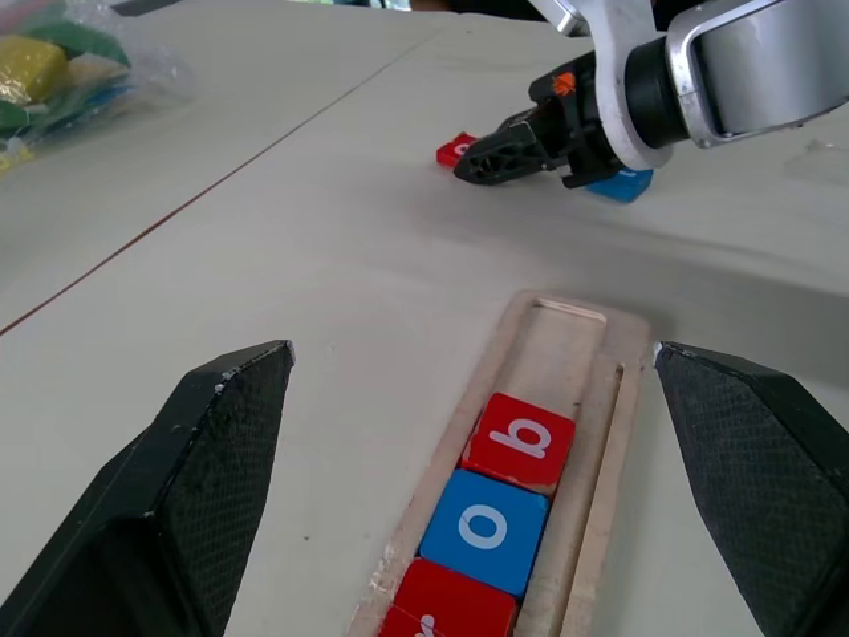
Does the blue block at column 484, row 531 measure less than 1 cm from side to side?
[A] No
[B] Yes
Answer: [A]
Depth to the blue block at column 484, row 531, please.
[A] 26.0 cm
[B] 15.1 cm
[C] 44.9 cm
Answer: [B]
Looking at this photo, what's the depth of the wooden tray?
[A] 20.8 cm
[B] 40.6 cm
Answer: [A]
